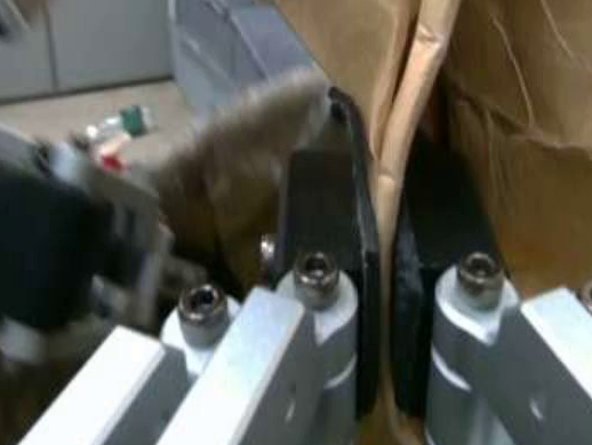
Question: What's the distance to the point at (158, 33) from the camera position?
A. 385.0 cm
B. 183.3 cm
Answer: B

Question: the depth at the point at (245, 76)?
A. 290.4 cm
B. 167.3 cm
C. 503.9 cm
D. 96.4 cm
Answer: D

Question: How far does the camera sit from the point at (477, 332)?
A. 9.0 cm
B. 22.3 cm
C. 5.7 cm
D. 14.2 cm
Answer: A

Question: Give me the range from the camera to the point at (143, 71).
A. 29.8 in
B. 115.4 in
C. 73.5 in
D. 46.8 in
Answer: C

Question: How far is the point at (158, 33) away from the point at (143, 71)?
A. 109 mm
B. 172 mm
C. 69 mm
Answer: A

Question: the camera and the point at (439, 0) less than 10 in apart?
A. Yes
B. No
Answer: A

